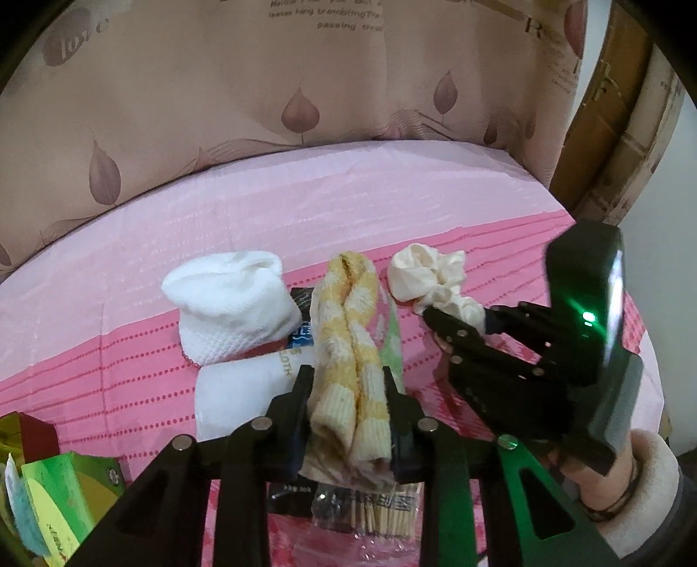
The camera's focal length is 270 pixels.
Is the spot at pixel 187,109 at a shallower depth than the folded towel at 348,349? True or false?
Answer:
false
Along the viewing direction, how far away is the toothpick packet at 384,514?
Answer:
In this image, the depth of the toothpick packet at 384,514 is roughly 0.124 m.
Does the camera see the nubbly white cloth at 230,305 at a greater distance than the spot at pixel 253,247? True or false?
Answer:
false
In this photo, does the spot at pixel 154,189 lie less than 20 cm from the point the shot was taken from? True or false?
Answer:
false
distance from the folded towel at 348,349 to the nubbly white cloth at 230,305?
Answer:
The distance from the folded towel at 348,349 to the nubbly white cloth at 230,305 is 0.072 m.
